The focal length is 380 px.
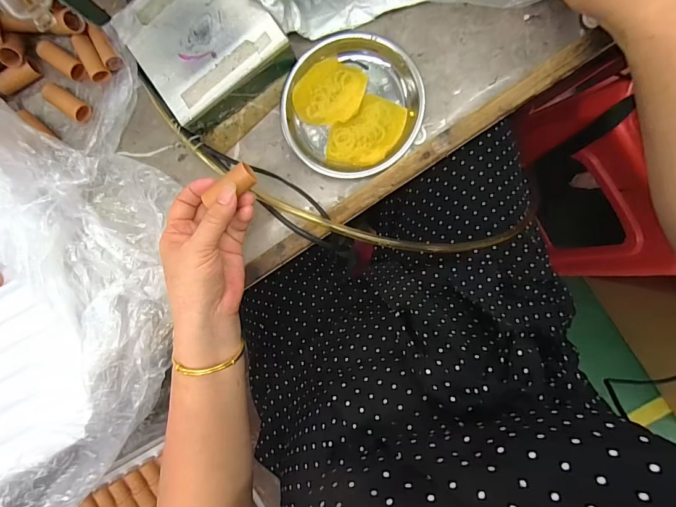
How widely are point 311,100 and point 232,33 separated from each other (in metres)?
0.092

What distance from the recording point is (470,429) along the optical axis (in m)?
0.228

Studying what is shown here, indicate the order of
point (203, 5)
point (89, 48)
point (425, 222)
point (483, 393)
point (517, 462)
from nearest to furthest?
point (517, 462) → point (483, 393) → point (203, 5) → point (89, 48) → point (425, 222)

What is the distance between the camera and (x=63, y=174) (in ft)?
1.121

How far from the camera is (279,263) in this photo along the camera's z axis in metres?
0.372

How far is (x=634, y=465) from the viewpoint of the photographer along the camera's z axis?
17.6 centimetres

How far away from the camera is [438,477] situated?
0.192m

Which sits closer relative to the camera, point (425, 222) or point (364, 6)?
point (364, 6)

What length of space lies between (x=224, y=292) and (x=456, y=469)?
0.647ft

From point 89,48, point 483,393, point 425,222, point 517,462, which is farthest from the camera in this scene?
point 425,222

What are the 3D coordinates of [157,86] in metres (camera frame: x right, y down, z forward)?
(-0.166, -0.154, 0.336)

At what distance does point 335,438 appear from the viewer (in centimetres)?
31.0

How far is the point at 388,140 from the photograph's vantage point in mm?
376

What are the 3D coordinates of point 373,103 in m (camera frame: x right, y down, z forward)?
(0.032, -0.145, 0.376)

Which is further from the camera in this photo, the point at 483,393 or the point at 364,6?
the point at 364,6

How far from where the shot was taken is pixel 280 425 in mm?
429

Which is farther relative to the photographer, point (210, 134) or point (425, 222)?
point (425, 222)

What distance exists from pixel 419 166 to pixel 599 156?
0.396 m

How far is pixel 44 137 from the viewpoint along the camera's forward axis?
13.24 inches

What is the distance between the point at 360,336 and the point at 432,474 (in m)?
0.182

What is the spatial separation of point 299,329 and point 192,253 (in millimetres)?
218

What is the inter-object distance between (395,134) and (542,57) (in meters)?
0.147

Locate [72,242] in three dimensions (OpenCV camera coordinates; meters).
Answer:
(-0.267, -0.011, 0.358)
